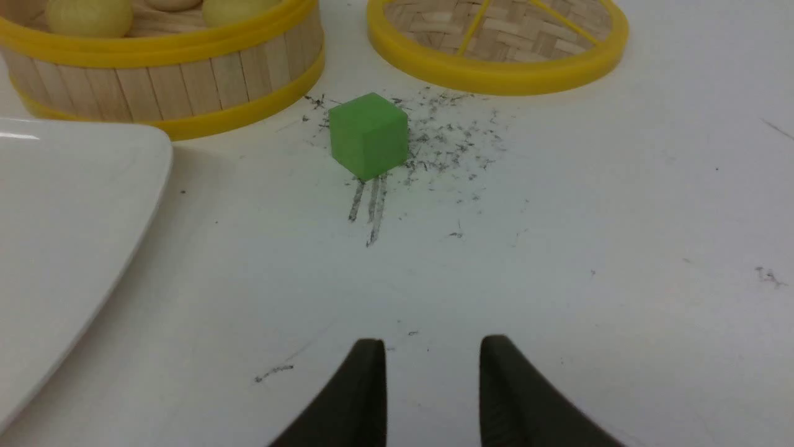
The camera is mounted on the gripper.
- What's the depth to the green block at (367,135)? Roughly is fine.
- approximately 32 cm
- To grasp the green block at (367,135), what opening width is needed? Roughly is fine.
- approximately 5 cm
